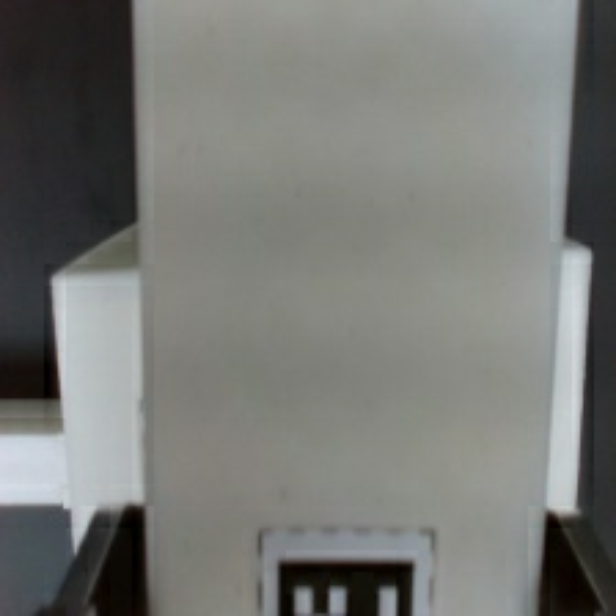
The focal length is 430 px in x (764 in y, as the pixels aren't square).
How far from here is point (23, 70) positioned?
0.699 feet

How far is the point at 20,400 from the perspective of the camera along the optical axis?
22.9 cm

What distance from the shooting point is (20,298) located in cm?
22.5

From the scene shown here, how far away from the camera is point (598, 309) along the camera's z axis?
0.24 metres

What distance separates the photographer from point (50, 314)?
0.739 ft

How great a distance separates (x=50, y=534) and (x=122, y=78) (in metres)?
0.14

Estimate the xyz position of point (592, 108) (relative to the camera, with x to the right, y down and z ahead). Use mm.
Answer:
(145, -57, 225)

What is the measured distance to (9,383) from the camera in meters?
0.23

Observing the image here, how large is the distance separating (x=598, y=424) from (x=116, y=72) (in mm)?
278

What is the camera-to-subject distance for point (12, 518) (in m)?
0.23

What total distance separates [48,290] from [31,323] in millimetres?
14

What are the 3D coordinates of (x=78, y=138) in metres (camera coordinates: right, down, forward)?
(-0.117, -0.046, 0.218)

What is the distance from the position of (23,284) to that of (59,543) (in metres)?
0.08

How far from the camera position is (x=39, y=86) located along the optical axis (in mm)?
214

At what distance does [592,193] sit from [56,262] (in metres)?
0.28

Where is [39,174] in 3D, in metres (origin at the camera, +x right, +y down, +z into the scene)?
(-0.137, -0.036, 0.219)

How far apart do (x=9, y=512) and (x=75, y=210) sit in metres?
0.10

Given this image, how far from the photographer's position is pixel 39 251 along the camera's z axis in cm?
22.3
